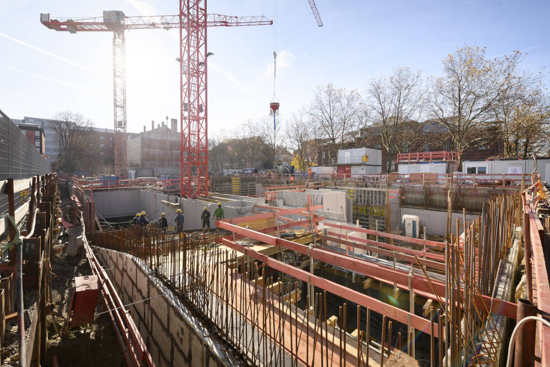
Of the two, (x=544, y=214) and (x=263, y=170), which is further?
(x=263, y=170)

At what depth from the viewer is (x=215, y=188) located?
98.1 ft

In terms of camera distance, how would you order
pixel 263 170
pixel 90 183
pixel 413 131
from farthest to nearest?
1. pixel 263 170
2. pixel 413 131
3. pixel 90 183

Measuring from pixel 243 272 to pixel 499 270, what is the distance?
15.1ft

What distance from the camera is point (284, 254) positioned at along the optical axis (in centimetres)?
928

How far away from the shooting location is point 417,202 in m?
19.2

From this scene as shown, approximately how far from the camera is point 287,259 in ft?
31.9

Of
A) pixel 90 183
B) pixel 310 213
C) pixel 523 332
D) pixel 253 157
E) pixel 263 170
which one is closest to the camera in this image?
pixel 523 332

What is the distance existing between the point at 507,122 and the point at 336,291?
109 ft

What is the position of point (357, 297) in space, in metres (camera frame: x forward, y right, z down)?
(3.37, 1.06, 1.46)

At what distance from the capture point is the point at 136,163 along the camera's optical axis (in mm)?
59594

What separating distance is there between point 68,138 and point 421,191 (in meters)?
68.3

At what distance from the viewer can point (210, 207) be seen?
648 inches

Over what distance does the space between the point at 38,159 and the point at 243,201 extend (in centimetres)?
1225

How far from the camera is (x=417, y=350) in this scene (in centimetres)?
687

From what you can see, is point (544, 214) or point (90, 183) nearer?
point (544, 214)

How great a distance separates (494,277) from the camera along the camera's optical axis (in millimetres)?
4418

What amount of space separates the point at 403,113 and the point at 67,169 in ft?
211

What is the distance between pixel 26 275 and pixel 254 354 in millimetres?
4317

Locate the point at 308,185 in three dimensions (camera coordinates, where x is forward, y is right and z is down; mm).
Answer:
(22281, 2857, 139)

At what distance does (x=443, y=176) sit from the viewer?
1011 inches

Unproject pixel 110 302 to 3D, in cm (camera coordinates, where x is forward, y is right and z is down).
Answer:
(759, -472, 343)

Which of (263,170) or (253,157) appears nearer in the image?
(253,157)
